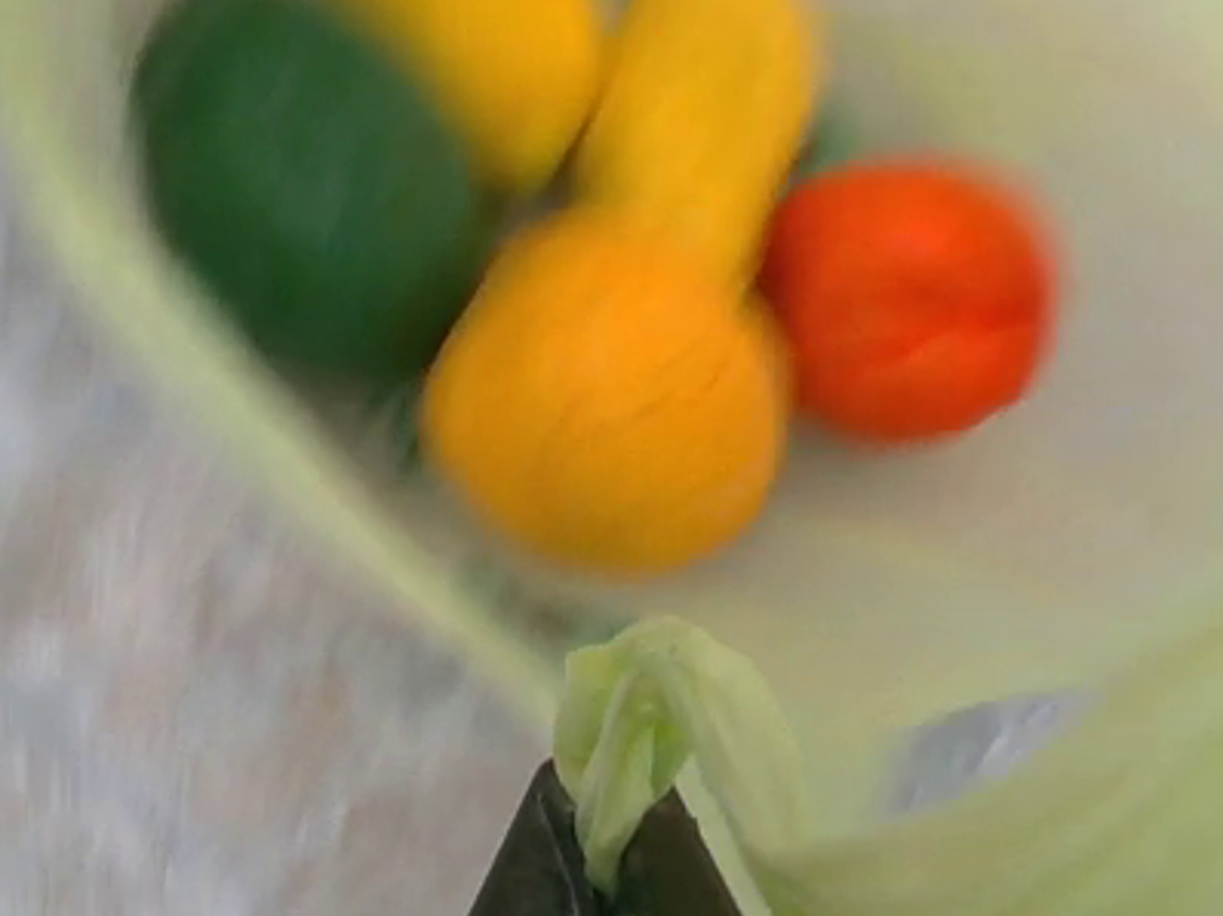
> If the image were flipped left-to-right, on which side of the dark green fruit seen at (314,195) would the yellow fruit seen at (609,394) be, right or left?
Left
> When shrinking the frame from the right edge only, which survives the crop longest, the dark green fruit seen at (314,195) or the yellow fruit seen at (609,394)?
The dark green fruit
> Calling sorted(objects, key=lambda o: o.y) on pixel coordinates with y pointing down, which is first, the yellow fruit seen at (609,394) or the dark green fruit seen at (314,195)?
The dark green fruit
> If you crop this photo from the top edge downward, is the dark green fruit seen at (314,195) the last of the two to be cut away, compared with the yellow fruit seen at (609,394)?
No
